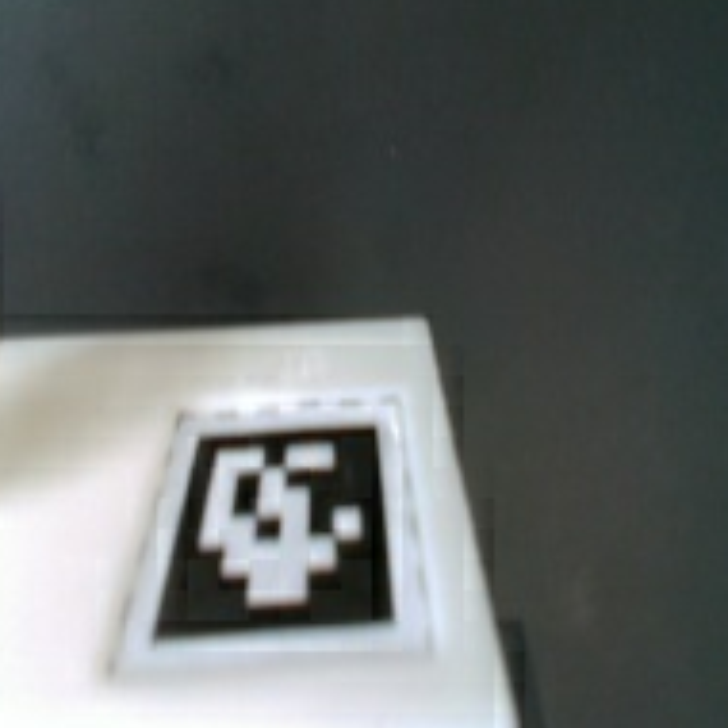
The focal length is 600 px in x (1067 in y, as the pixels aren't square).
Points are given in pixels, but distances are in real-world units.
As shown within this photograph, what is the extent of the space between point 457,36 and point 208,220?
0.06 meters

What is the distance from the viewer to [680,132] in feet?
0.47

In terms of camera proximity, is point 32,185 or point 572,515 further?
point 572,515

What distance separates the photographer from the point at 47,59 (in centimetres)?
13.4

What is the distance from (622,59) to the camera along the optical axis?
14.0 cm

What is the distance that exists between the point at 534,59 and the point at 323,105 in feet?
0.16

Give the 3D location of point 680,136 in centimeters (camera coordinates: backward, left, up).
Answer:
(-14.5, -7.5, 3.0)

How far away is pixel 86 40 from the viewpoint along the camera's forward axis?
5.24 inches

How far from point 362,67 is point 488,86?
29 mm

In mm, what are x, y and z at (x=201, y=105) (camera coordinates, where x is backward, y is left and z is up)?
(-137, 37, 33)

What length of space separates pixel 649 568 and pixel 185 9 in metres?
0.15

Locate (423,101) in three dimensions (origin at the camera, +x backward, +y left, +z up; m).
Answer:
(-0.140, -0.014, 0.034)

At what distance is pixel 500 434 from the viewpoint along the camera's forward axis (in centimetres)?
16.0

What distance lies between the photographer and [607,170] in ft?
0.48

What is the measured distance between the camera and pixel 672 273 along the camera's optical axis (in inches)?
6.00

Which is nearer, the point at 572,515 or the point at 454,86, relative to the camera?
the point at 454,86

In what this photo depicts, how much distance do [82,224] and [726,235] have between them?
0.16 m

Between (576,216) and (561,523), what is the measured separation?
0.05 meters

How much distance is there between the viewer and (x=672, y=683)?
7.10 inches

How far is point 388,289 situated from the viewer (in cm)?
14.9
